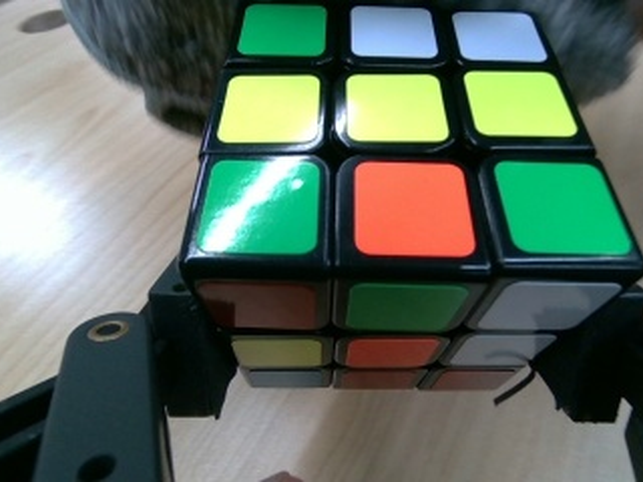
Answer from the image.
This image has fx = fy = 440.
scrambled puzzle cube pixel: (406, 189)
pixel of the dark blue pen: Dark blue pen not visible
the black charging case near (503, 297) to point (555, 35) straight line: Not in the image
